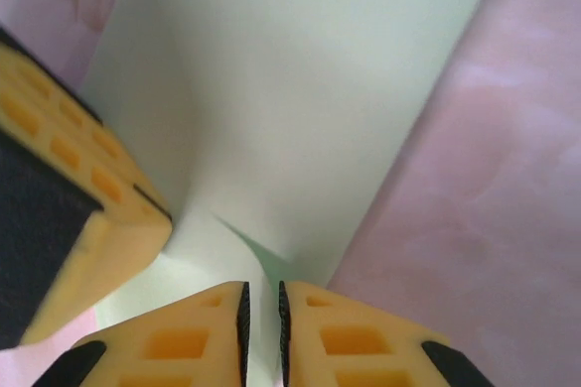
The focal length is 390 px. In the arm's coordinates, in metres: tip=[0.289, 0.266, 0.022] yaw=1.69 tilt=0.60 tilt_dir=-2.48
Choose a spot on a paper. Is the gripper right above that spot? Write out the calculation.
Paper: at (277, 44)
Going straight down, the gripper lands at: (280, 287)
Offset right in the picture ≈ 0.001 m
Offset up in the picture ≈ 0.065 m
Picture right, in the arm's axes = (cos(yaw), sin(yaw)) = (cos(1.69), sin(1.69)) = (-0.119, 0.993)
Picture up, in the arm's axes = (-sin(yaw), cos(yaw)) = (-0.993, -0.119)
Move = offset right × picture right + offset up × picture up = 0.001 × (-0.119, 0.993) + 0.065 × (-0.993, -0.119) = (-0.065, -0.007) m
Goal = tip + move = (0.289, 0.266) + (-0.065, -0.007) = (0.224, 0.259) m
Distance to move = √((-0.065)² + (-0.007)²) = 0.065 m
Lined up (within 0.02 m)? 0.065 ≥ 0.02, so no
